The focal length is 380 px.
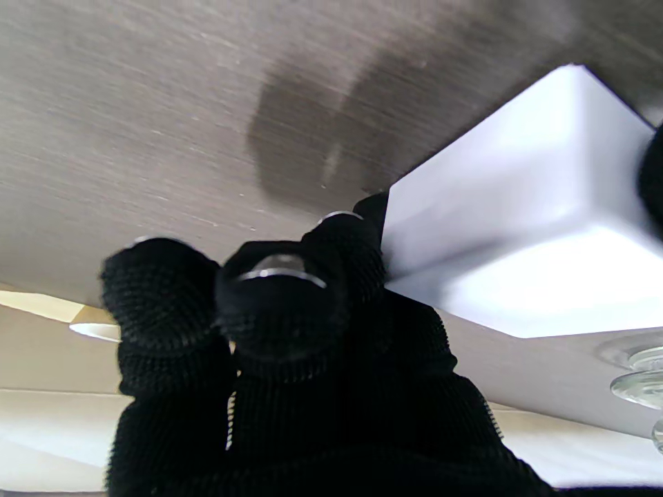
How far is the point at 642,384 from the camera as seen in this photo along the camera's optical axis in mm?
193

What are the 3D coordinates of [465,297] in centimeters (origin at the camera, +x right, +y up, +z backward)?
(3.3, -1.2, -9.3)

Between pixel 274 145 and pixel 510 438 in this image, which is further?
pixel 510 438

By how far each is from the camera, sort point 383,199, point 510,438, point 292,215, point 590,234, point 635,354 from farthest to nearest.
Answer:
point 510,438 → point 635,354 → point 292,215 → point 383,199 → point 590,234

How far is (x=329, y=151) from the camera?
9.9 cm

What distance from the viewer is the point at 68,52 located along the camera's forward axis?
0.085m

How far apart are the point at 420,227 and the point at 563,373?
25.0 centimetres

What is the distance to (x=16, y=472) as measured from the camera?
28.2 cm

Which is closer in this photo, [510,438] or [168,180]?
[168,180]

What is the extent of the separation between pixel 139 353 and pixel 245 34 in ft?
0.222

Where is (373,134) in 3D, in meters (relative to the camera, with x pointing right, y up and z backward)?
(0.010, 0.028, -0.091)

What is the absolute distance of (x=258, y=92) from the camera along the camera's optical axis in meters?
0.086

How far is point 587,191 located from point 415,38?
0.130ft

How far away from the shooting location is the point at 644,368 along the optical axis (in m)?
0.192

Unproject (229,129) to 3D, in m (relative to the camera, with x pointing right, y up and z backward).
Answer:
(-0.026, 0.031, -0.098)

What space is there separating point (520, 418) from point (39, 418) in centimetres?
47.8

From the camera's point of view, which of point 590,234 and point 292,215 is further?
point 292,215

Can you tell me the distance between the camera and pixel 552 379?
0.293 metres

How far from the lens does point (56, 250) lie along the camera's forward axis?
0.215 metres

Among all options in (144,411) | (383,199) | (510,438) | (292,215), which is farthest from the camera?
(510,438)

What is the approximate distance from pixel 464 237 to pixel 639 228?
0.091 ft

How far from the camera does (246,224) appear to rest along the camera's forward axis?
14.5 centimetres

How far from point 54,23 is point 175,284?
0.063 metres
